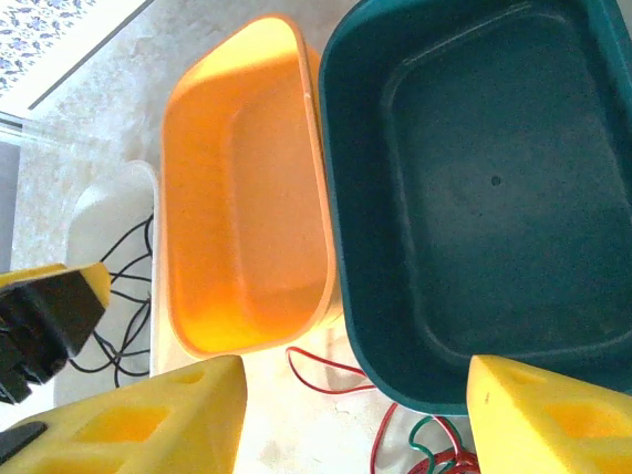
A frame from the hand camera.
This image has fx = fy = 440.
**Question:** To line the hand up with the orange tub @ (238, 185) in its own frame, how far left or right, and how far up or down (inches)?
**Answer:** left by 4, then down by 3

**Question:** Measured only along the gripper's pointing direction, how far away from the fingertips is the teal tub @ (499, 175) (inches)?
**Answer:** 7

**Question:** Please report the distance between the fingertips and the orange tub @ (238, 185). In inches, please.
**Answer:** 13

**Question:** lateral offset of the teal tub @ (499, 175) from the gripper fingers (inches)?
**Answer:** right by 4

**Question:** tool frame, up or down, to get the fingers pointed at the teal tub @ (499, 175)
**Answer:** down

